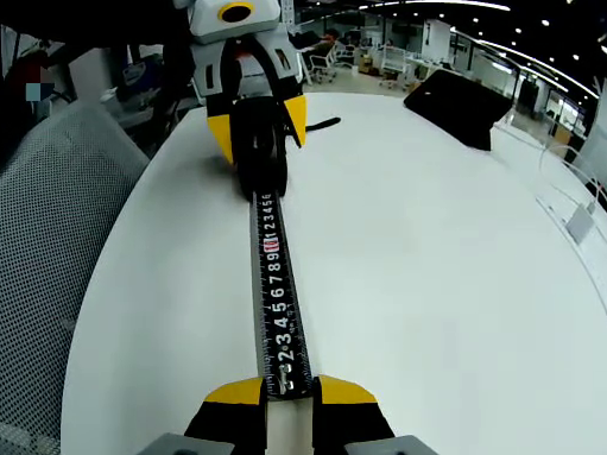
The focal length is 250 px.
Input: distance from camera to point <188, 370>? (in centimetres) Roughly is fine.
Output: 12 cm
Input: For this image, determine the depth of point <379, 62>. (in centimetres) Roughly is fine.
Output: 379 cm
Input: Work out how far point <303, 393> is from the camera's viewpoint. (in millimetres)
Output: 103 mm
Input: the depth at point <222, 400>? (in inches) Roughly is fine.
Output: 3 in
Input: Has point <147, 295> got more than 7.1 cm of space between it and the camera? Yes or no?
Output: yes
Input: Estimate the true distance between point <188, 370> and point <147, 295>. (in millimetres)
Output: 68 mm
